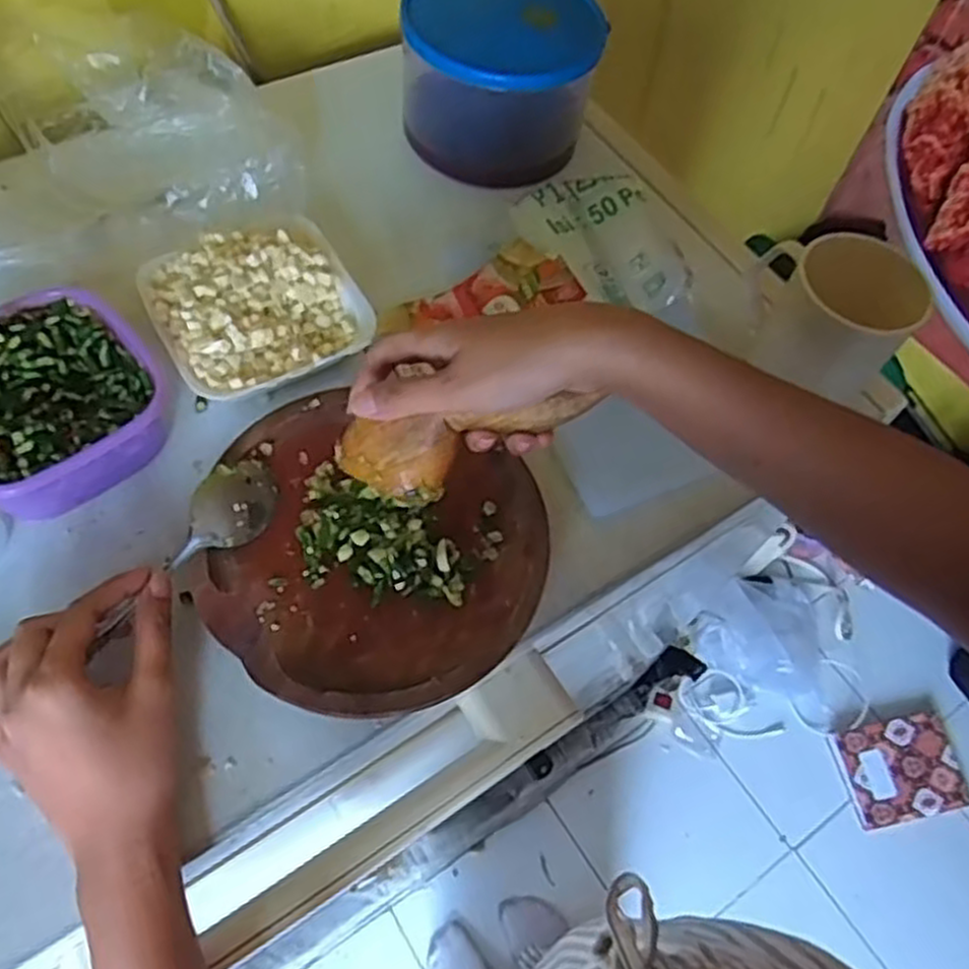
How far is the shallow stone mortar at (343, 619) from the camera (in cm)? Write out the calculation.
Endpoints: (206, 553), (550, 551)
Physical size ≈ 19.2 cm
Apparent size = √((550 − 206)² + (553 − 551)²) = 344 px
Focal length ≈ 800 px
Depth = focal length × physical size / apparent size = 800 × 19.2 / 344 = 44.7 cm
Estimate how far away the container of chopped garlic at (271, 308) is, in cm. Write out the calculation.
Endpoints: (165, 348), (343, 264)
Physical size ≈ 12.6 cm
Apparent size = √((343 − 165)² + (348 − 264)²) = 197 px
Depth = focal length × physical size / apparent size = 800 × 12.6 / 197 = 51.2 cm
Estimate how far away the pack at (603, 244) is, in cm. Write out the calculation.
Endpoints: (537, 186), (697, 331)
Physical size ≈ 14.9 cm
Apparent size = √((697 − 537)² + (331 − 186)²) = 216 px
Depth = focal length × physical size / apparent size = 800 × 14.9 / 216 = 55.2 cm
